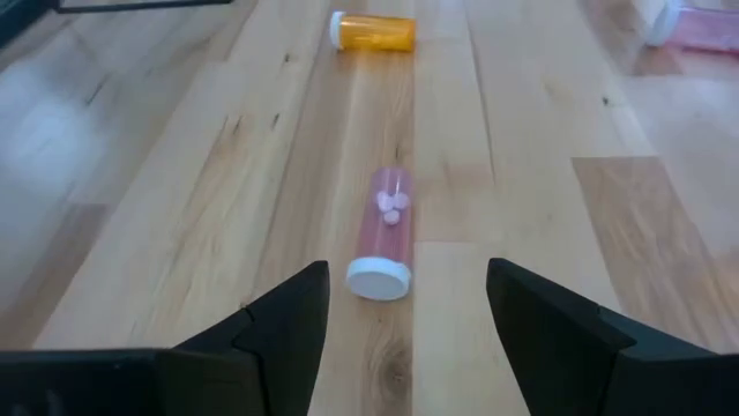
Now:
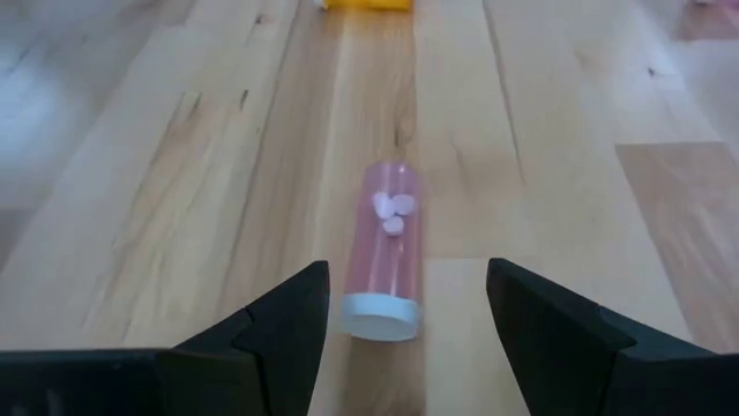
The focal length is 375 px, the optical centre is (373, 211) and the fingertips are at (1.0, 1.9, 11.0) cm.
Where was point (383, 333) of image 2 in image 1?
[382, 293]
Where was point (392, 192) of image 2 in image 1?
[391, 192]
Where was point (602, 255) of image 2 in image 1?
[554, 242]
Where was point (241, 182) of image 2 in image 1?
[273, 185]
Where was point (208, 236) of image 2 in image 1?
[248, 226]
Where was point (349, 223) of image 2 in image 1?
[357, 216]
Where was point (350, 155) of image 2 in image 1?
[359, 164]
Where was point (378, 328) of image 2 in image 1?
[377, 290]
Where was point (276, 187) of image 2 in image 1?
[301, 189]
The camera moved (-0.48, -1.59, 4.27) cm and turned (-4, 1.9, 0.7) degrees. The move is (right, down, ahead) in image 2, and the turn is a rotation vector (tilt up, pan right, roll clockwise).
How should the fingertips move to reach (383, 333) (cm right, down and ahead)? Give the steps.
In image 1: (382, 293)
Lens distortion: small
With the camera's turn undone = (382, 293) rotated by (4, -1.9, -0.7) degrees = (370, 266)
Parallax in y = 266 - 333 = -67 px
Pixels from centre = 266 - 211 = 55 px
Depth = (focal length × move down - pixels from centre × move ahead) / parallax = (375 × (-1.59) - 55 × 4.27) / (-67) = (-596.25 - 234.85) / (-67) = -831.1 / (-67) = 12.4 cm
Right of the camera = (x - centre x) × depth / focal length = (383 - 373) × 12.4 / 375 = 0.3 cm
Down from the camera = (y - centre y) × depth / focal length = (333 - 211) × 12.4 / 375 = 4.0 cm
Offset = (right, down, depth) - fingertips = (0.3, 4.0, 12.4) - (1.0, 1.9, 11.0) = (-0.7, 2.1, 1.4) cm
Between the fingers? no
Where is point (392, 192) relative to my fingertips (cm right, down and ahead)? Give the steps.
In image 1: (391, 192)
Lens distortion: small
With the camera's turn undone = (391, 192) rotated by (4, -1.9, -0.7) degrees = (378, 166)
Parallax in y = 166 - 192 = -26 px
Pixels from centre = 166 - 211 = -45 px
Depth = (focal length × move down - pixels from centre × move ahead) / parallax = (375 × (-1.59) - (-45) × 4.27) / (-26) = (-596.25 - (-192.15)) / (-26) = -404.1 / (-26) = 15.5 cm
Right of the camera = (x - centre x) × depth / focal length = (392 - 373) × 15.5 / 375 = 0.8 cm
Down from the camera = (y - centre y) × depth / focal length = (192 - 211) × 15.5 / 375 = -0.8 cm
Offset = (right, down, depth) - fingertips = (0.8, -0.8, 15.5) - (1.0, 1.9, 11.0) = (-0.2, -2.7, 4.5) cm
Between the fingers? no
